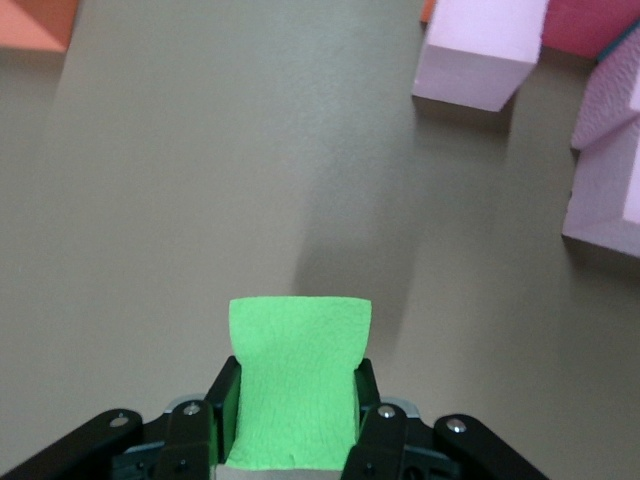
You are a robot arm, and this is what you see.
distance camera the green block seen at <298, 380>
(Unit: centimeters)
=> The green block seen at <298, 380> has a depth from the camera of 15.1 centimeters.
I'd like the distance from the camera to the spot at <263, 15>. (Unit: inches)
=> From the viewpoint of this photo, the spot at <263, 15> is 11.7 inches away.
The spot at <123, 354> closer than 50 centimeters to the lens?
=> Yep.
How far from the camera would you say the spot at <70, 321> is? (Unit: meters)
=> The camera is separated from the spot at <70, 321> by 0.277 meters.
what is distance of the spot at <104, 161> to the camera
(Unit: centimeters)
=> The spot at <104, 161> lies at roughly 29.0 centimeters from the camera.
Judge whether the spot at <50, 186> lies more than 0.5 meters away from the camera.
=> Nope.
